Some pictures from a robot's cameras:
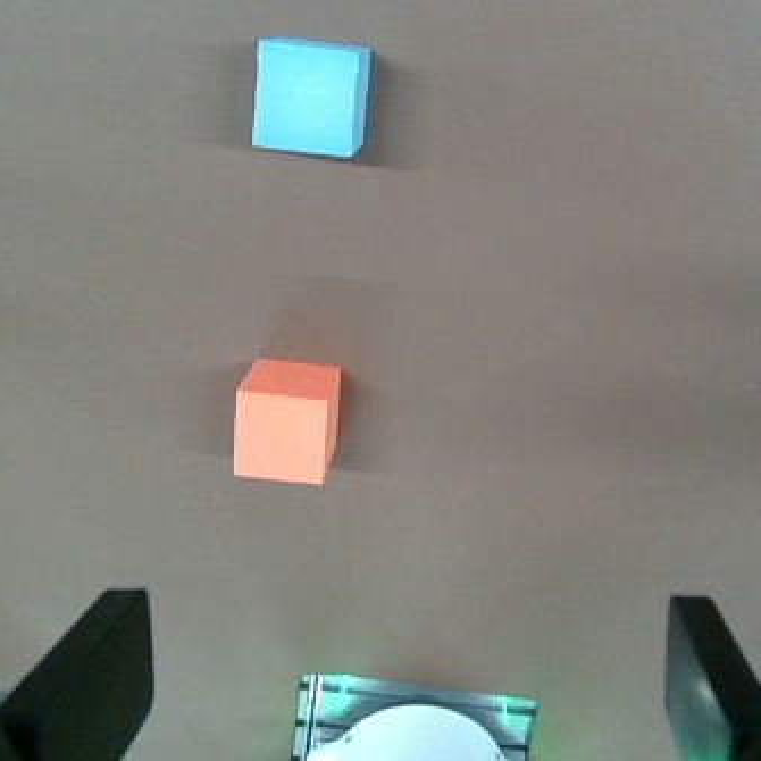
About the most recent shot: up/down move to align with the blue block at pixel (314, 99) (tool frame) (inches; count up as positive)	5.2
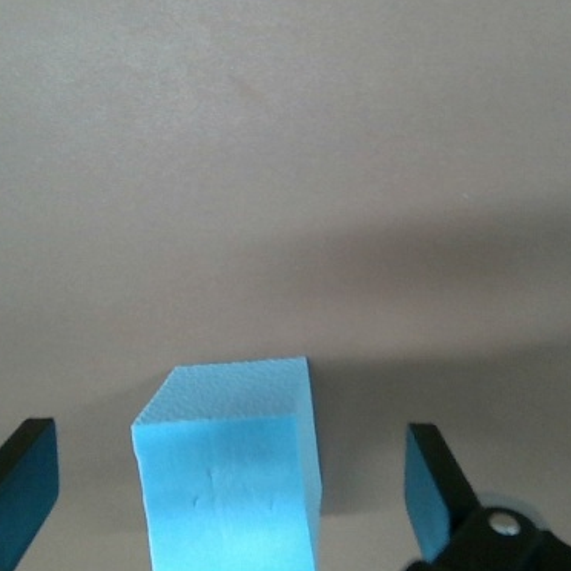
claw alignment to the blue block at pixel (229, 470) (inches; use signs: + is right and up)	-0.2, -1.1
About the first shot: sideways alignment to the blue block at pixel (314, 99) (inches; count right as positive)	-3.2
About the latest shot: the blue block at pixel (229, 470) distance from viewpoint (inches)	7.8
